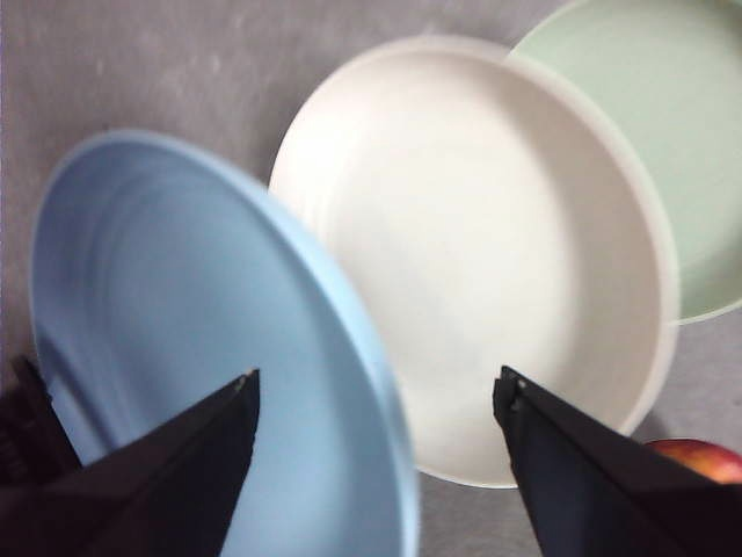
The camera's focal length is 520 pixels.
The left-right offset of the blue plate located at (176, 281) with respect to the end effector is 81 millimeters to the left.
The apple located at (710, 458) lies to the gripper's right.
To bring the fingertips to the sage-green plate located at (657, 63), the gripper must move 165 millimeters to the right, 82 millimeters up and 224 millimeters forward.
In the gripper's forward direction, the gap from the tips to the blue plate located at (176, 281) measures 82 millimeters.
In the eye-in-hand camera, the up/down gap between the gripper's aim and the apple located at (710, 458) is 122 millimeters down.
